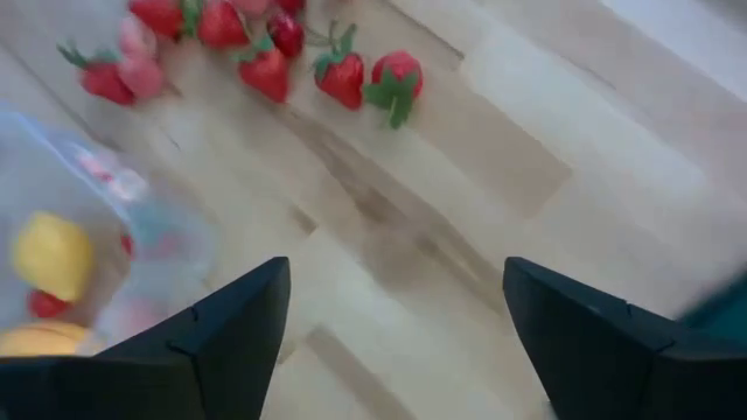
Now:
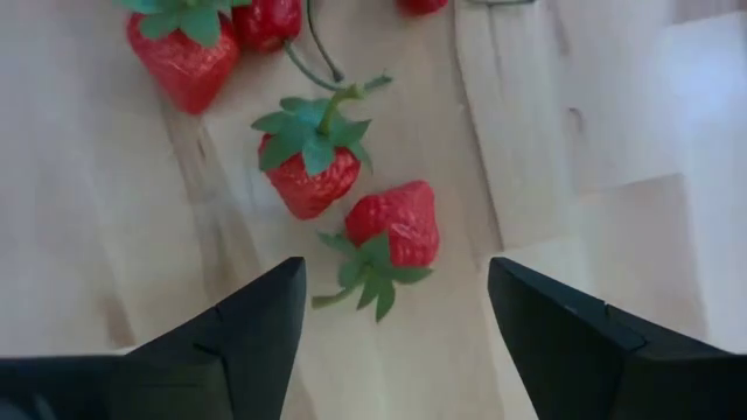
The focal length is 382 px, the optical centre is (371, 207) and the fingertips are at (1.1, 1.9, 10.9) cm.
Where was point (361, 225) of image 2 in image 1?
[376, 76]
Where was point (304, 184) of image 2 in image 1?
[340, 77]
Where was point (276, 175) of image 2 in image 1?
[325, 82]
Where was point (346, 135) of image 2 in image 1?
[344, 46]
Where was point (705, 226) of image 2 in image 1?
out of view
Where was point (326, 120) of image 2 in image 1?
[333, 46]
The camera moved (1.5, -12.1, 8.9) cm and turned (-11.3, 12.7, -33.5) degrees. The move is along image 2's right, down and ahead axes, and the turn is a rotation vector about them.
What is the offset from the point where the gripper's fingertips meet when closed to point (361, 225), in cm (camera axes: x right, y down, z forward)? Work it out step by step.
Same point in image 1: (376, 76)
Lens distortion: small
Without the rotation = (376, 76) rotated by (11.3, -12.7, 33.5) degrees = (393, -9)
Disparity in y = -9 - 225 = -234 px
Pixels from centre = -9 - 207 = -216 px
Depth = (focal length × move down - pixels from centre × move ahead) / disparity = (382 × (-12.1) - (-216) × 8.9) / (-234) = (-4622.2 - (-1922.4)) / (-234) = -2699.8 / (-234) = 11.5 cm
Right of the camera = (x - centre x) × depth / focal length = (361 - 371) × 11.5 / 382 = -0.3 cm
Down from the camera = (y - centre y) × depth / focal length = (225 - 207) × 11.5 / 382 = 0.5 cm
Offset = (right, down, depth) - fingertips = (-0.3, 0.5, 11.5) - (1.1, 1.9, 10.9) = (-1.4, -1.4, 0.6) cm
If I closed now, would that point be between the fingertips? maybe
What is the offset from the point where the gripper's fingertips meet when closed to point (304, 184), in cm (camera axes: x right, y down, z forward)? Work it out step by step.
Same point in image 1: (340, 77)
Lens distortion: small
Without the rotation = (340, 77) rotated by (11.3, -12.7, 33.5) degrees = (361, -35)
Disparity in y = -35 - 184 = -219 px
Pixels from centre = -35 - 207 = -242 px
Depth = (focal length × move down - pixels from centre × move ahead) / disparity = (382 × (-12.1) - (-242) × 8.9) / (-219) = (-4622.2 - (-2153.8)) / (-219) = -2468.4 / (-219) = 11.3 cm
Right of the camera = (x - centre x) × depth / focal length = (304 - 371) × 11.3 / 382 = -2.0 cm
Down from the camera = (y - centre y) × depth / focal length = (184 - 207) × 11.3 / 382 = -0.7 cm
Offset = (right, down, depth) - fingertips = (-2.0, -0.7, 11.3) - (1.1, 1.9, 10.9) = (-3.1, -2.6, 0.4) cm
If I closed now, would that point be between the fingertips? no
